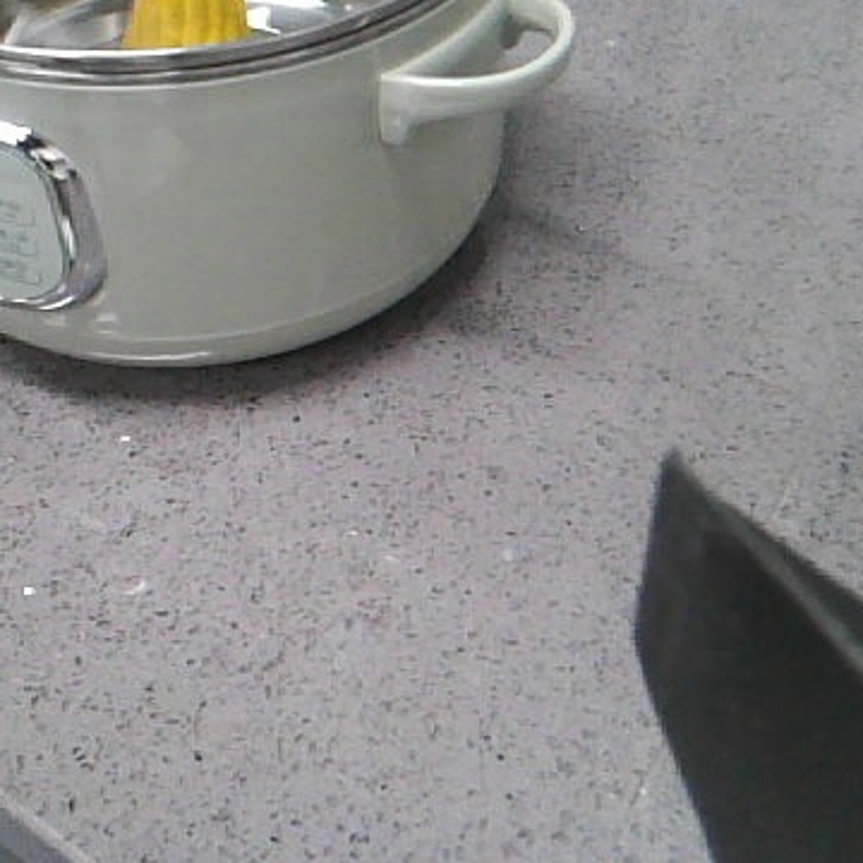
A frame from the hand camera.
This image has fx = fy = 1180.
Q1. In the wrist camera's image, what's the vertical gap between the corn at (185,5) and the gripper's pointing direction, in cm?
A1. 0.7 cm up.

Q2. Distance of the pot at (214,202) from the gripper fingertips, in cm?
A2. 24.3 cm.

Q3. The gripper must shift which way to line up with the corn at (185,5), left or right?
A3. Left.

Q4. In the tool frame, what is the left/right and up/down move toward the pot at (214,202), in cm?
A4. 2.4 cm left / 3.6 cm down.

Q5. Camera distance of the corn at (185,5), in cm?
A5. 44.2 cm.

